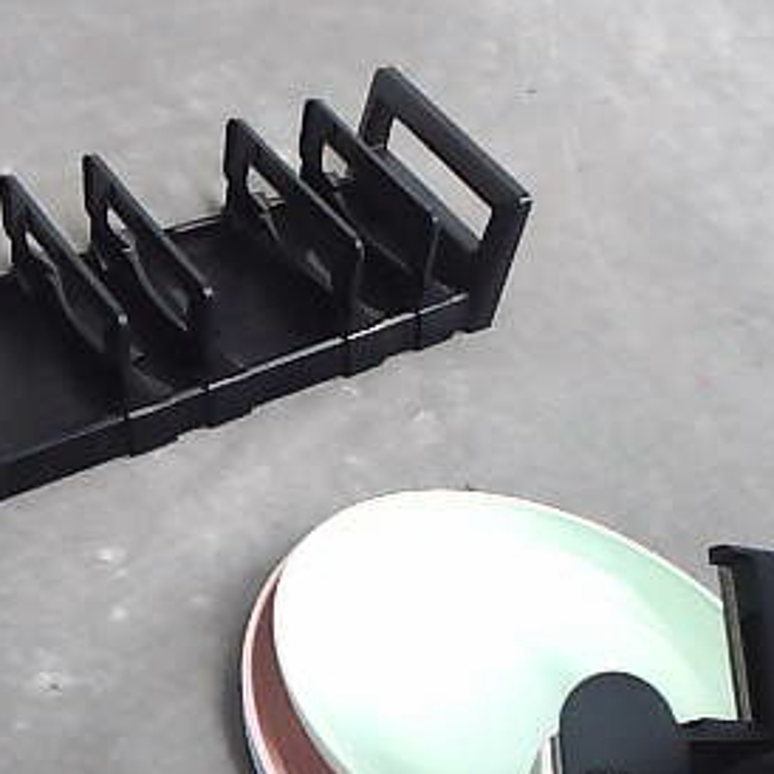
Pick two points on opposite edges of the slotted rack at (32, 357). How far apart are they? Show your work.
Physical size ≈ 13.2 cm
Edge pixels: (12, 174), (117, 457)
Apparent size = √((117 − 12)² + (457 − 174)²) = 302 px
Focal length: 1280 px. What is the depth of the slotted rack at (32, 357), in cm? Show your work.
Distance = focal length × physical size ÷ apparent size = 1280 × 13.2 ÷ 302 = 55.9 cm
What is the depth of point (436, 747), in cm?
47.3
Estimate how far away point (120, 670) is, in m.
0.503
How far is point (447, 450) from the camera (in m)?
0.608
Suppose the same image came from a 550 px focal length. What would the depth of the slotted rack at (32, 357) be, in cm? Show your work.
Distance = focal length × physical size ÷ apparent size = 550 × 13.2 ÷ 302 = 24.0 cm
